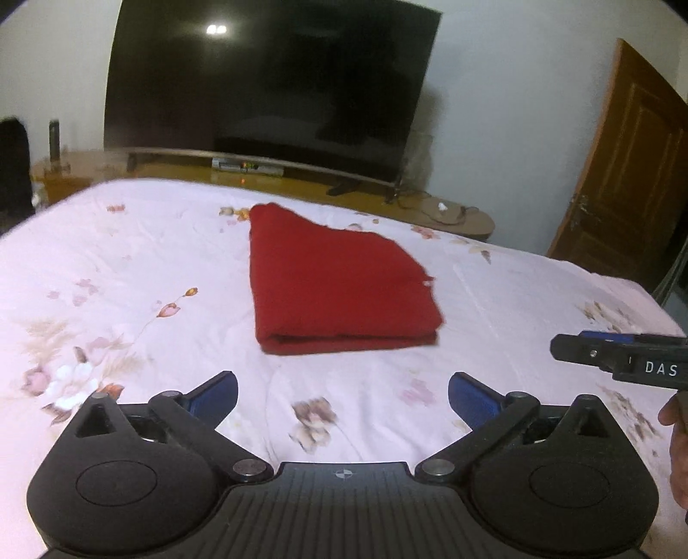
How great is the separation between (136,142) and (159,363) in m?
1.113

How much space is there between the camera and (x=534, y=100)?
1071 millimetres

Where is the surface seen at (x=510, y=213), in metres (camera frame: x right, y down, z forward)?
(0.799, -0.419, 1.382)

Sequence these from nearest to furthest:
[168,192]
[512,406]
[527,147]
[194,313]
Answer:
[512,406] < [194,313] < [168,192] < [527,147]

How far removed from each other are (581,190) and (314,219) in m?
1.347

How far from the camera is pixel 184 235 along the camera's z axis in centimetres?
47.1

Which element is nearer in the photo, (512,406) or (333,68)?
(512,406)

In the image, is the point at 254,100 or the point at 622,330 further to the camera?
the point at 254,100

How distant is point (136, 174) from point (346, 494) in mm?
1235

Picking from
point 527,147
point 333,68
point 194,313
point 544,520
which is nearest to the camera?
point 544,520

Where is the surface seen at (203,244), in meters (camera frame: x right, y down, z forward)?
(-0.215, -0.086, 0.463)

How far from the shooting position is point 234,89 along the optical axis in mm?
874

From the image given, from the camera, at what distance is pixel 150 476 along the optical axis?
0.168 feet

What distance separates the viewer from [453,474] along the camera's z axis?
60mm

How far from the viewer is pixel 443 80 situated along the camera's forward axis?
41.89 inches

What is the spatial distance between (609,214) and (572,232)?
10.67 inches

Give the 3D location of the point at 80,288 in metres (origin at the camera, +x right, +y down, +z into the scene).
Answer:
(-0.346, -0.016, 0.324)

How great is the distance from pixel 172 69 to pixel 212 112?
0.821ft

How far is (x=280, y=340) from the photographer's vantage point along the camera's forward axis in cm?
33.3

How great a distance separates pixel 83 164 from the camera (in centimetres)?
94.4

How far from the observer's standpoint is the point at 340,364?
34.4 centimetres

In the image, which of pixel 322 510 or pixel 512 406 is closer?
pixel 322 510

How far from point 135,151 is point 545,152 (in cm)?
176.6
